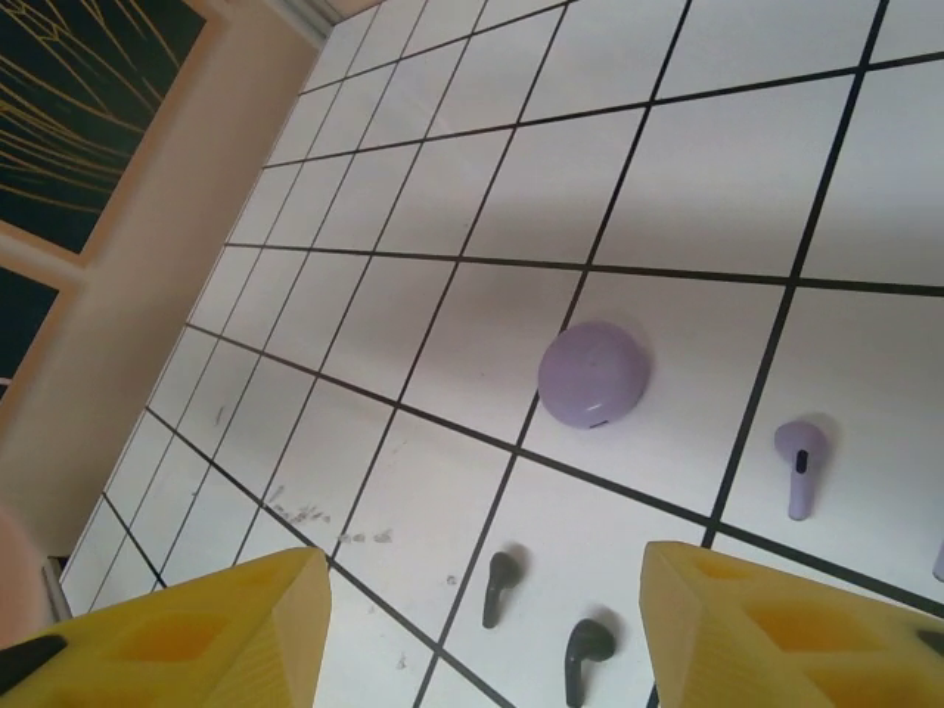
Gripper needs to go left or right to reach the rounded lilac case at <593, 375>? right
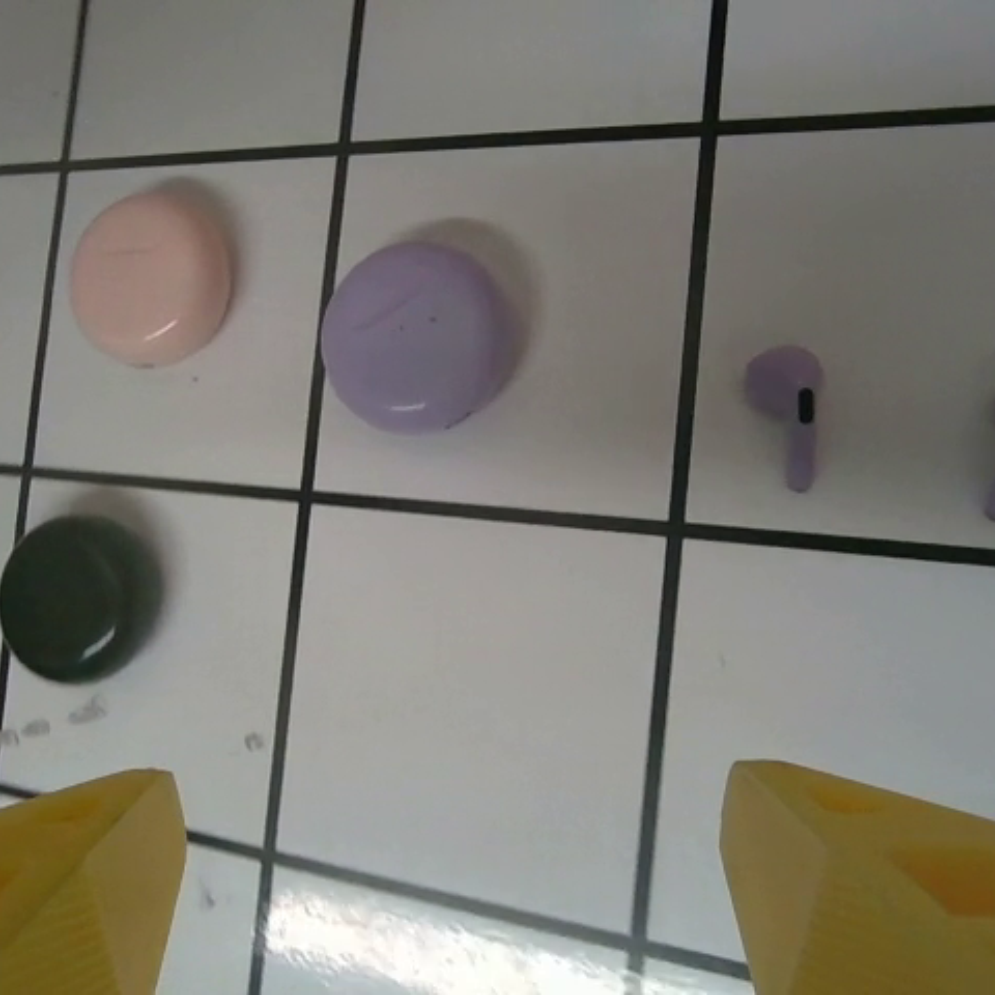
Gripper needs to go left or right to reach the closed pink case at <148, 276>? left
